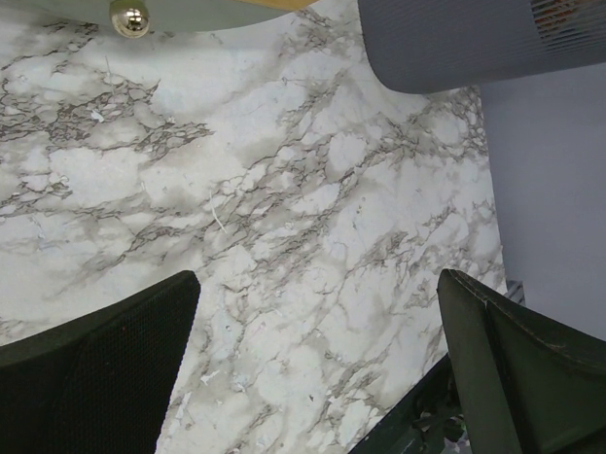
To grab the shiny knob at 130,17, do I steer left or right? left
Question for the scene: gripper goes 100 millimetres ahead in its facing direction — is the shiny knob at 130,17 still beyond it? yes
